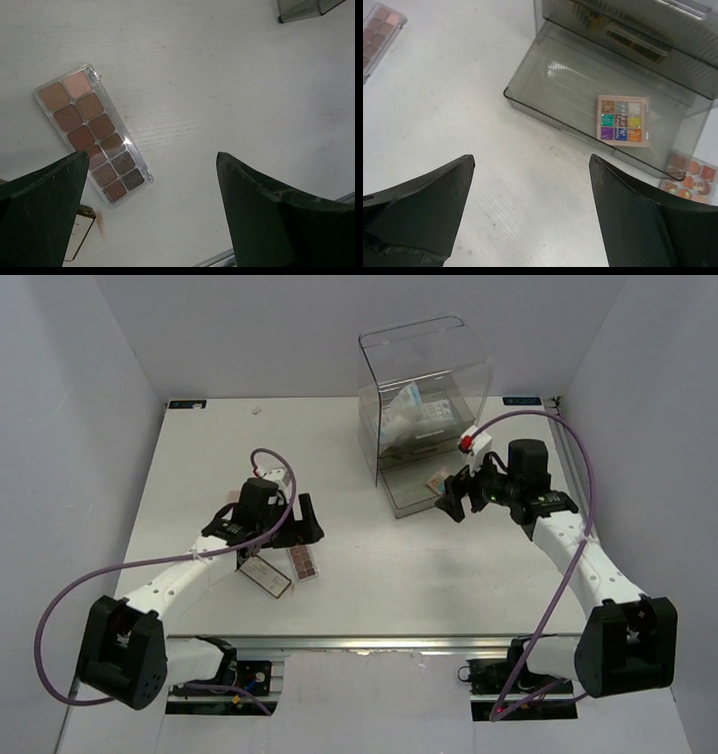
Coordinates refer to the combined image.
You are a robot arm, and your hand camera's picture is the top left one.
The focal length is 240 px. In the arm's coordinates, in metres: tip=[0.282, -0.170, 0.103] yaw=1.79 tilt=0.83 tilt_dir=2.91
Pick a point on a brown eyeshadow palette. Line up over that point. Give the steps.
Brown eyeshadow palette: at (92, 134)
Spot straight below the gripper: (117, 135)
Gap right in the picture ~ -0.023 m
Gap up in the picture ~ 0.003 m
Picture right, in the arm's axes = (cos(yaw), sin(yaw)) = (cos(1.79), sin(1.79)) = (-0.217, 0.976)
Picture up, in the arm's axes = (-sin(yaw), cos(yaw)) = (-0.976, -0.217)
Move = gap right * picture right + gap up * picture up = -0.023 * (-0.217, 0.976) + 0.003 * (-0.976, -0.217) = (0.002, -0.023) m
New position = tip + move = (0.282, -0.170) + (0.002, -0.023) = (0.284, -0.193) m
Distance to move = sqrt(0.002**2 + (-0.023)**2) = 0.023 m
Already lined up (within 0.02 m)? 0.023 >= 0.02, so no
